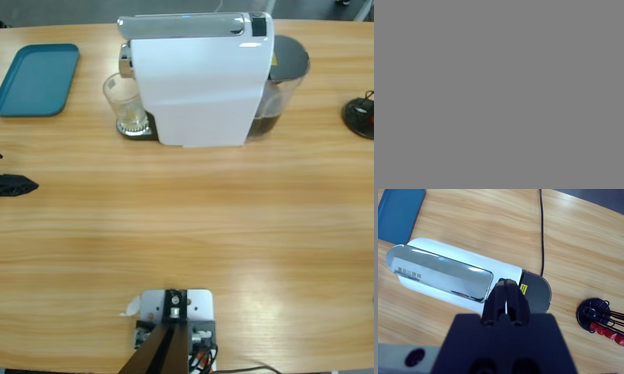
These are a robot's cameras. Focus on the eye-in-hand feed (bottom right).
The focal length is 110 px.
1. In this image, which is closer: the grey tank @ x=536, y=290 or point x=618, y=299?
The grey tank @ x=536, y=290 is closer to the camera.
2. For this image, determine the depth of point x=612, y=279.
That's 373 mm.
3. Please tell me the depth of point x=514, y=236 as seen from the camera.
Approximately 383 mm.
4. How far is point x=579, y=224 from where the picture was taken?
Close to 374 mm.
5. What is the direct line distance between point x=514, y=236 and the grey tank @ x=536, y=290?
Around 241 mm, point to point.
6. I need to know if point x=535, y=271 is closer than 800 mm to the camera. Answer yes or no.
Yes
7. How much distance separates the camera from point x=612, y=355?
It's about 378 mm away.
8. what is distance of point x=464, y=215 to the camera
Somewhere near 388 mm.
